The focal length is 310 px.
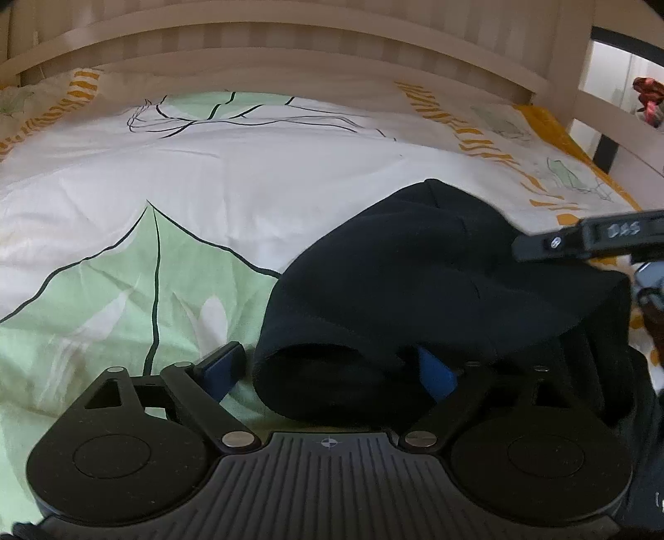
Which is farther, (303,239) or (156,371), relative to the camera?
(303,239)

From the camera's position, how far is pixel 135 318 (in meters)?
0.139

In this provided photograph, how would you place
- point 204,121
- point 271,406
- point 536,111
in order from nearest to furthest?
1. point 271,406
2. point 204,121
3. point 536,111

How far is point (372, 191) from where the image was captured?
0.238m

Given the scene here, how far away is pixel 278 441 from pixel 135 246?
0.168 m

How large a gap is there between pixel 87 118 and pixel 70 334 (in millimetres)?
488

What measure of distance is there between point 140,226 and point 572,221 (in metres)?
0.425

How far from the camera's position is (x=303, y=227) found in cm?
20.2

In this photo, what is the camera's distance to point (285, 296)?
0.133 meters

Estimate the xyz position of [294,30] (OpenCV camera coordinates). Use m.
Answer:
(-0.087, -0.626, 0.594)

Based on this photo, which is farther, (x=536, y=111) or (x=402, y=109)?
(x=536, y=111)

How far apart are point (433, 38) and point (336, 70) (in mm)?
307

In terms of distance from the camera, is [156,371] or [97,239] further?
[97,239]

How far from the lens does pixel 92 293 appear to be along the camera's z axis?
0.142 m

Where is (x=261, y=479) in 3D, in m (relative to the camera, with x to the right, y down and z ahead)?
(-0.013, 0.039, 0.049)

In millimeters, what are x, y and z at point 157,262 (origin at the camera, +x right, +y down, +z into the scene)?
(-104, -9, 167)

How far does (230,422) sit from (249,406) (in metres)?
0.052

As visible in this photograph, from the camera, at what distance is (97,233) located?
16.8 cm

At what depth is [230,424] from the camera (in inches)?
2.60

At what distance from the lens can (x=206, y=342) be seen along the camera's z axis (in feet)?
0.443

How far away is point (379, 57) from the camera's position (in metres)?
0.671

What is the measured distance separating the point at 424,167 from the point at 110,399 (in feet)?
0.947

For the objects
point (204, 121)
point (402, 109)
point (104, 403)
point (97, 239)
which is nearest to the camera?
point (104, 403)
